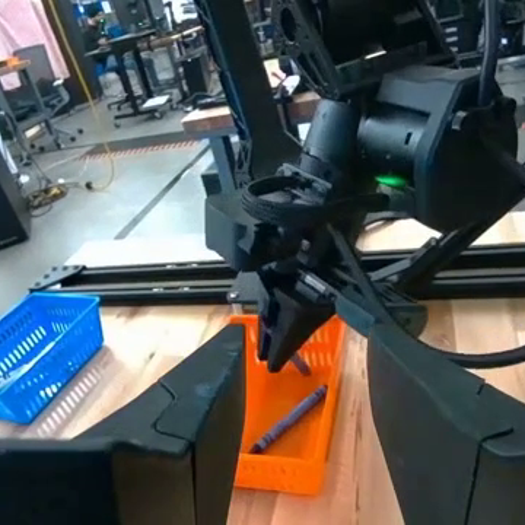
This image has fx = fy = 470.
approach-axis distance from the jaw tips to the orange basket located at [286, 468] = 15.2 cm.
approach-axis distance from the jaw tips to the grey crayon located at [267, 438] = 21.4 cm.
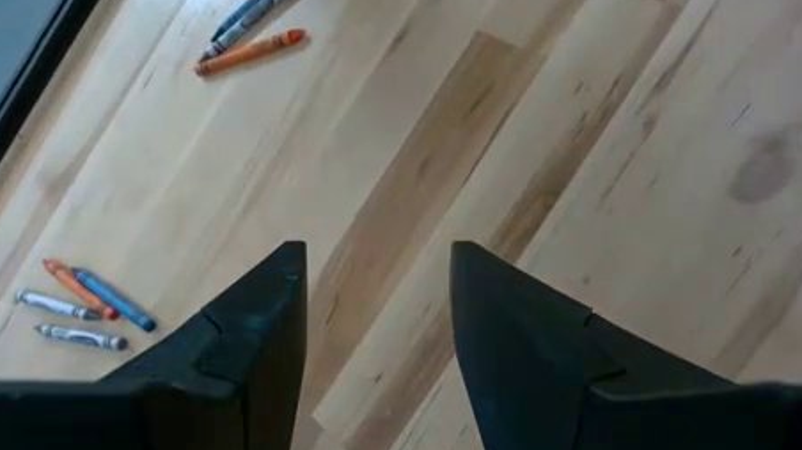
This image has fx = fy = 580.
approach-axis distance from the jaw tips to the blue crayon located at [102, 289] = 25.0 cm.
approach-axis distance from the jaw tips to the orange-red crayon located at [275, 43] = 29.3 cm.
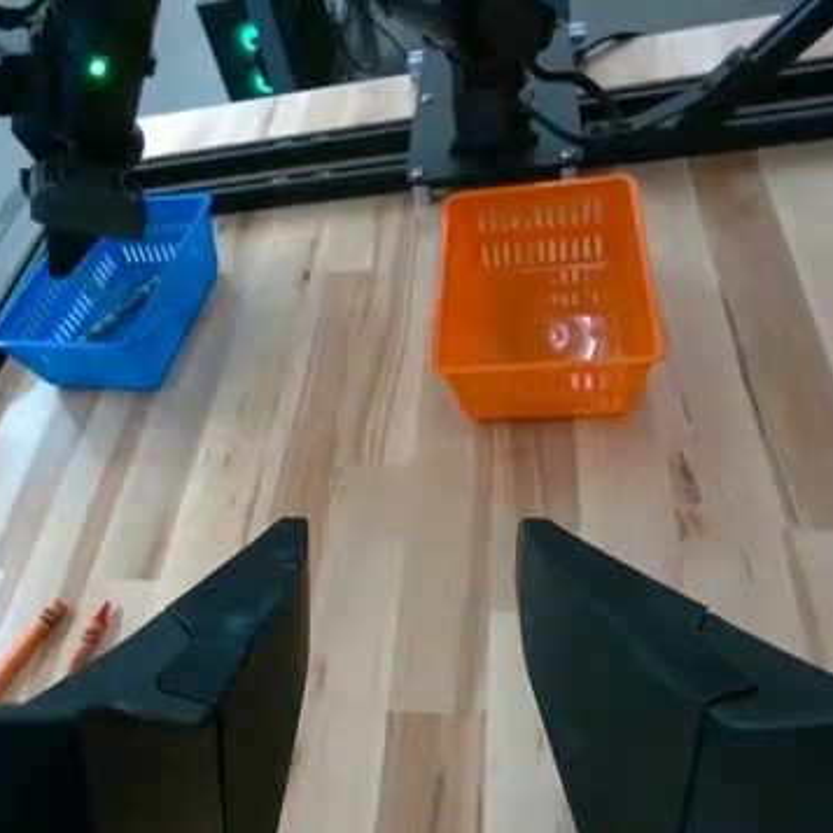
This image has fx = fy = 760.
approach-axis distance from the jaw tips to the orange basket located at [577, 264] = 39.4 cm.
